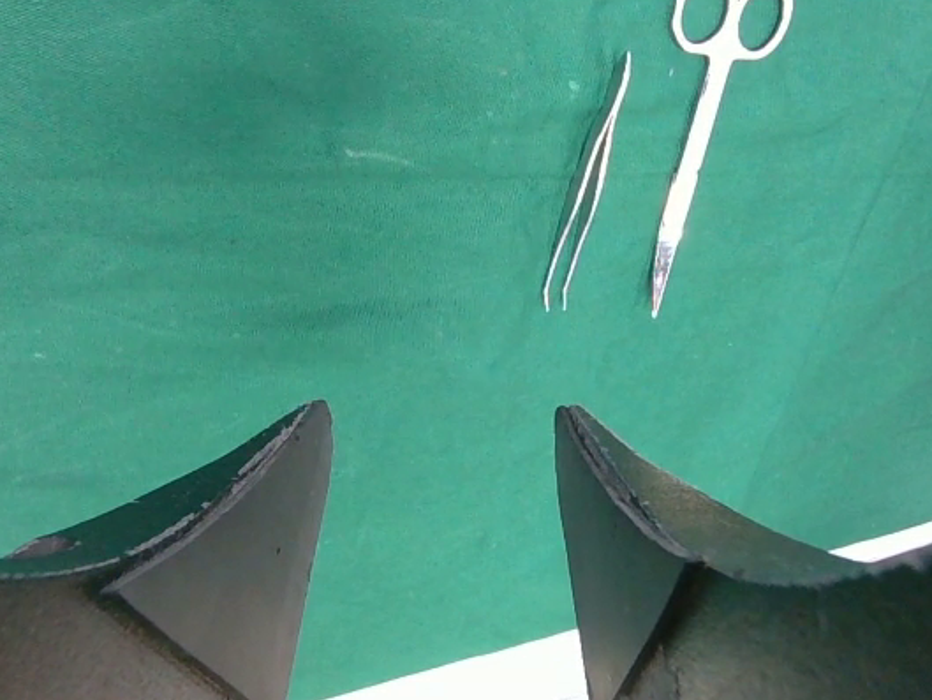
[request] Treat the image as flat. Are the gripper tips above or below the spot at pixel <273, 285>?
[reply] Below
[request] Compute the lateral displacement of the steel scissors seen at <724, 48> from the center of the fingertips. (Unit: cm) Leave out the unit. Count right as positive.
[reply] 9.7
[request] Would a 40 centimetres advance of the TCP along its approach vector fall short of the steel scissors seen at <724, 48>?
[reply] No
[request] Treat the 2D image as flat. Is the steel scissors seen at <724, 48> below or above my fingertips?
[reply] Above
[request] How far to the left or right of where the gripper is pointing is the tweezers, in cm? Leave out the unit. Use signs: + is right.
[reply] 5.1
